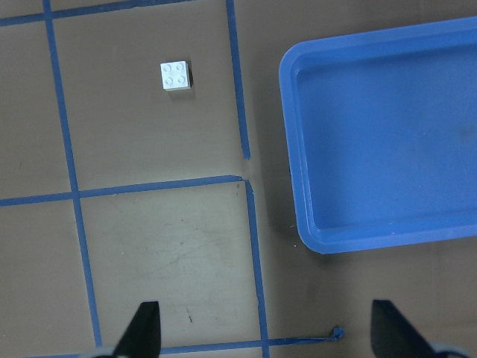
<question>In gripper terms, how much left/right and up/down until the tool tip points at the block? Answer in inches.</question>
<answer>3.8 inches left and 6.2 inches up.</answer>
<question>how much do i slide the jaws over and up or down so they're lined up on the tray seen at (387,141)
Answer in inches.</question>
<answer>7.0 inches right and 2.9 inches up.</answer>
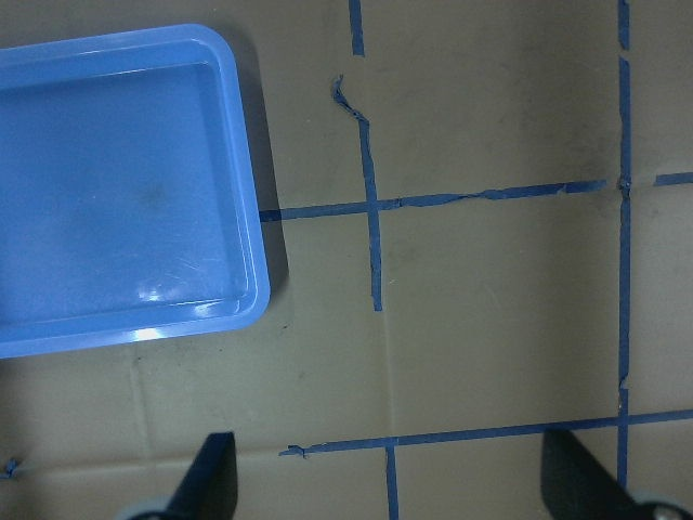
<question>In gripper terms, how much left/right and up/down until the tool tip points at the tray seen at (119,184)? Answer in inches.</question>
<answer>8.8 inches left and 3.7 inches up.</answer>
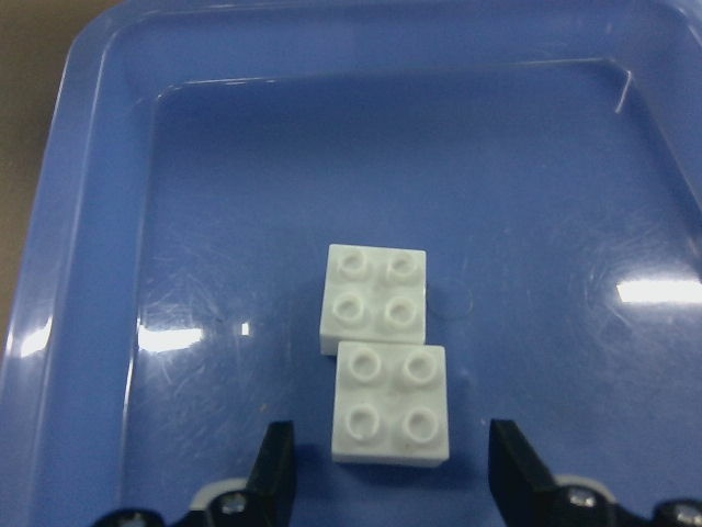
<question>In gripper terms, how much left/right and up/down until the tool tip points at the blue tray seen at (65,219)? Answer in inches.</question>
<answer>4.0 inches left and 2.8 inches up.</answer>
